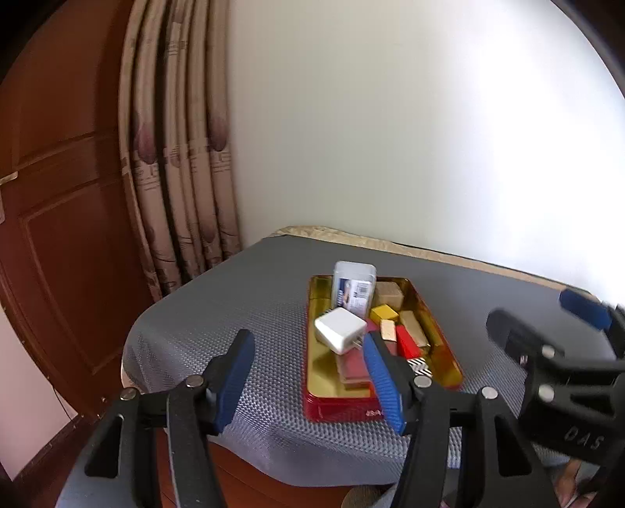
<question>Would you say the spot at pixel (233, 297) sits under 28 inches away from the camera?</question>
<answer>Yes</answer>
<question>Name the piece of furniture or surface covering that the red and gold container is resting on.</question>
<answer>a grey textured cover</answer>
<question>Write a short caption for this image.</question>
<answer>Gripper reaching toward a container of small items</answer>
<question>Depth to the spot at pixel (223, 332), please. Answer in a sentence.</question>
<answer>The depth is 13.6 inches.</answer>
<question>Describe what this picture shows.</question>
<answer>Black gripper jaws with blue pads reach toward a red and gold container of small items on a grey-covered surface, with a patterned curtain and a brown door behind it.</answer>
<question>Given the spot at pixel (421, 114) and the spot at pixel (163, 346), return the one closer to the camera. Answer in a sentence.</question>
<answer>The closer one is the spot at pixel (163, 346).</answer>
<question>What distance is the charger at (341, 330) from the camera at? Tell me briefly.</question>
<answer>10.8 inches.</answer>
